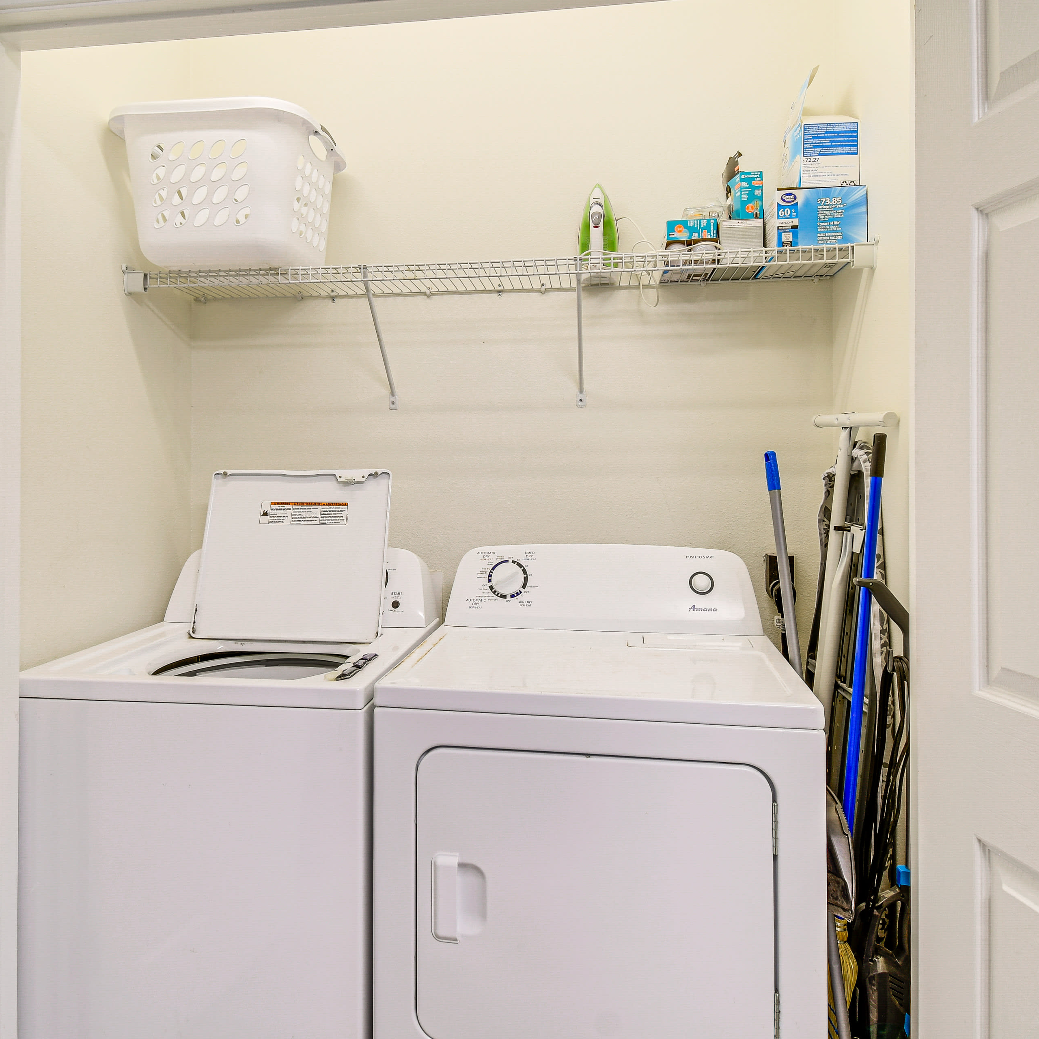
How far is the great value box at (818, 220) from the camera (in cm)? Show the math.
Opposite edges: (771, 221), (867, 217)
True size across the line of sight ≈ 22.2 cm
Apparent size = √((867 - 771)² + (221 - 217)²) = 96 px
Focal length ≈ 770 px
Distance from the camera = focal length · true size / apparent size = 770 · 22.2 / 96 = 178.1 cm
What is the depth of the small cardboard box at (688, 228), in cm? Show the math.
Opposite edges: (666, 231), (718, 228)
True size across the line of sight ≈ 12.9 cm
Apparent size = √((718 - 666)² + (231 - 228)²) = 52 px
Distance from the camera = focal length · true size / apparent size = 770 · 12.9 / 52 = 191.0 cm
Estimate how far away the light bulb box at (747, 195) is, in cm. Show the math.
Opposite edges: (745, 171), (745, 219)
True size across the line of sight ≈ 11.7 cm
Apparent size = 219 - 171 = 48 px
Distance from the camera = focal length · true size / apparent size = 770 · 11.7 / 48 = 187.7 cm
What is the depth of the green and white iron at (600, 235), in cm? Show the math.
Opposite edges: (598, 184), (598, 285)
True size across the line of sight ≈ 26.2 cm
Apparent size = 285 - 184 = 101 px
Distance from the camera = focal length · true size / apparent size = 770 · 26.2 / 101 = 199.7 cm
